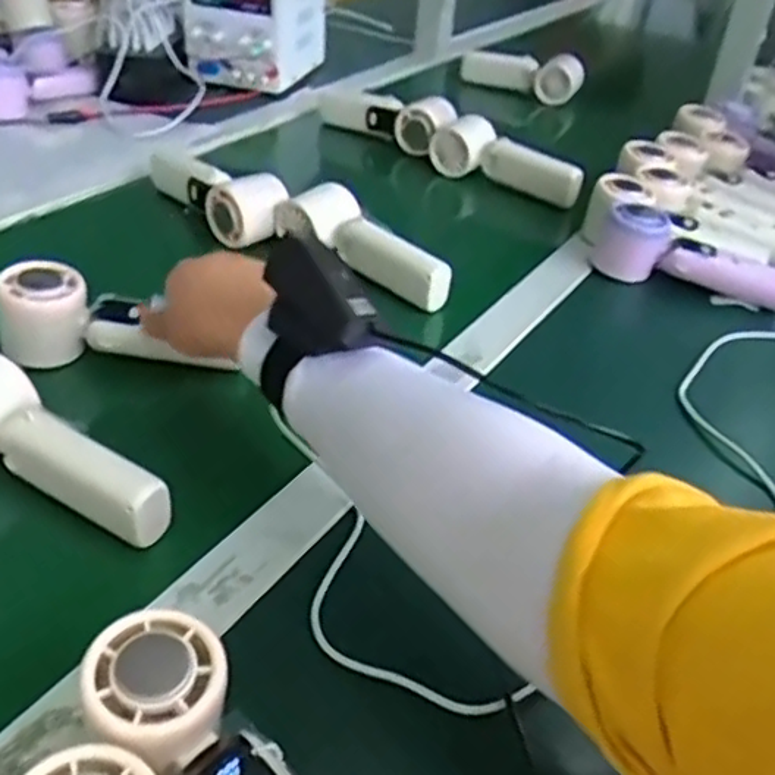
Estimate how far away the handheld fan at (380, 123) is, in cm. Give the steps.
Edges: (318, 110), (457, 117)
True size ≈ 16.9 cm
Apparent size = √((457 - 318)² + (117 - 110)²) = 139 px
Focal length ≈ 820 px
Distance = focal length × true size / apparent size = 820 × 16.9 / 139 = 99.7 cm
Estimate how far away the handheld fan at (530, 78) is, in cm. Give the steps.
Edges: (460, 76), (584, 80)
True size ≈ 18.2 cm
Apparent size = √((584 - 460)² + (80 - 76)²) = 124 px
Distance = focal length × true size / apparent size = 820 × 18.2 / 124 = 120.4 cm
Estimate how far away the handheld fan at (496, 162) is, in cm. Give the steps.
Edges: (431, 136), (584, 178)
True size ≈ 17.1 cm
Apparent size = √((584 - 431)² + (178 - 136)²) = 159 px
Distance = focal length × true size / apparent size = 820 × 17.1 / 159 = 88.2 cm
